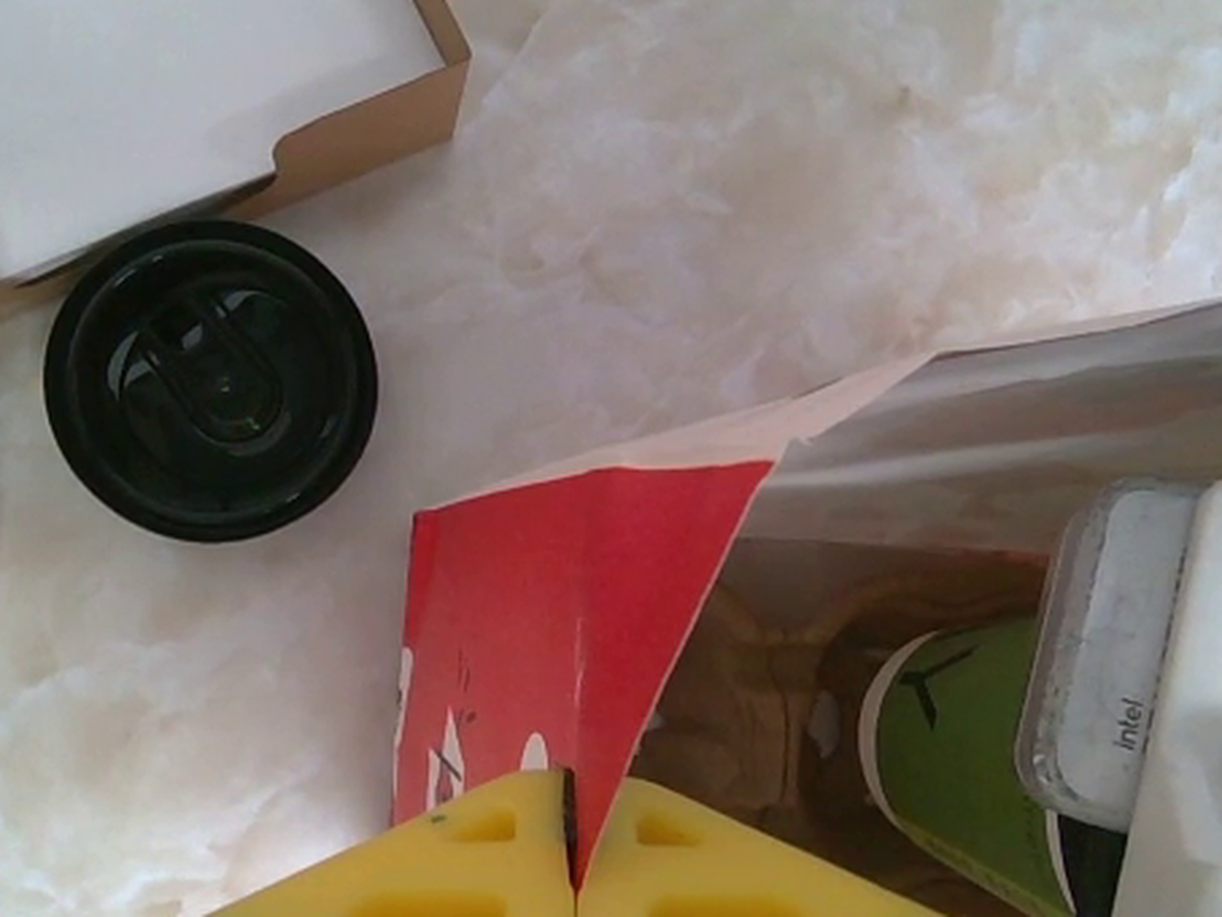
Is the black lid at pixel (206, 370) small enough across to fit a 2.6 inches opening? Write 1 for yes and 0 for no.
0

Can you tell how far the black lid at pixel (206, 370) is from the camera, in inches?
I'd estimate 12.2 inches.

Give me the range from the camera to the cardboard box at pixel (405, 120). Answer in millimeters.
The camera is 318 millimeters from the cardboard box at pixel (405, 120).

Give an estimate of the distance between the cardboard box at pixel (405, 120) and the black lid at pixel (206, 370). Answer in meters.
Close to 0.095 meters.

